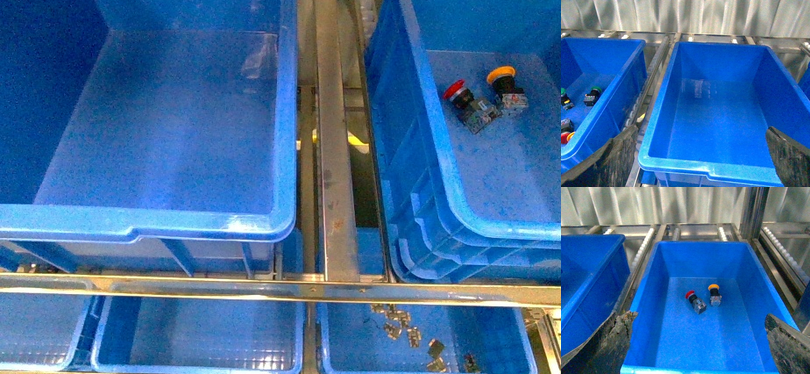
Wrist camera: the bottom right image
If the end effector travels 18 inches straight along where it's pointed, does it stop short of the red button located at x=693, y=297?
no
